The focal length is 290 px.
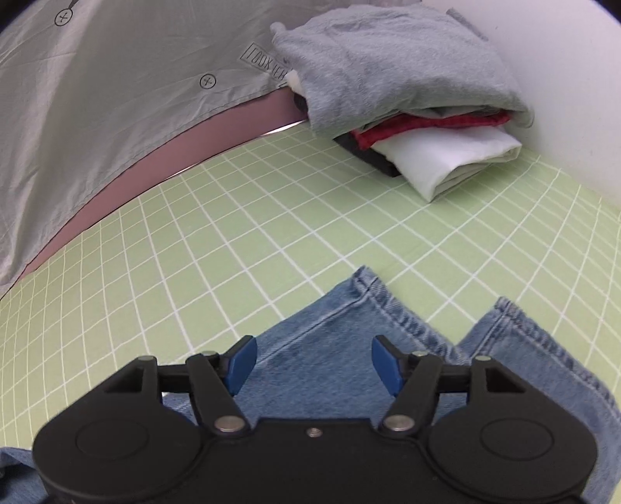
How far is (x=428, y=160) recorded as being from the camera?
272 mm

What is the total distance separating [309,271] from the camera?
25.1 cm

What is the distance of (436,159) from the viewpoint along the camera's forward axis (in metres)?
0.267

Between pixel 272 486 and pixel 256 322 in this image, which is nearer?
pixel 272 486

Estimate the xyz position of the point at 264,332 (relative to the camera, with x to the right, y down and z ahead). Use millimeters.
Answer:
(-39, 48, 211)

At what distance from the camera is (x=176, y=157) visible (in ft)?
1.327

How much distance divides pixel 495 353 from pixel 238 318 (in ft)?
0.663

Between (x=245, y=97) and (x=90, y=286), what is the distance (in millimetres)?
379

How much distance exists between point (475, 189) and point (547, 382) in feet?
0.806

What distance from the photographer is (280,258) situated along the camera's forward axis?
26.5 centimetres

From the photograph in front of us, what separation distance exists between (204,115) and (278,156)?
15.2 cm

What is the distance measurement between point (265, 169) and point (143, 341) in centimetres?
27.2

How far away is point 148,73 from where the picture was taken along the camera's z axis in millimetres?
308

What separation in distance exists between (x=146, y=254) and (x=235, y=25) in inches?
14.97

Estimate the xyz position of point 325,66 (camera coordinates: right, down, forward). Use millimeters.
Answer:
(8, -194, 228)

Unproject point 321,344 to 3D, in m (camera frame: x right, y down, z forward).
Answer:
(0.003, 0.053, 0.200)

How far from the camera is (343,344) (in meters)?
0.198

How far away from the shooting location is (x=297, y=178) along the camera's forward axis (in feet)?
1.164

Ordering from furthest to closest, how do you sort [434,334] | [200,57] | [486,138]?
[200,57]
[486,138]
[434,334]

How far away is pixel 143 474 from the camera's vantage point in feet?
0.115

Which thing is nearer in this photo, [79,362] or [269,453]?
[269,453]

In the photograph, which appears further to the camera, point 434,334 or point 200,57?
point 200,57

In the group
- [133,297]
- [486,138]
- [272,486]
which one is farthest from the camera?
[486,138]
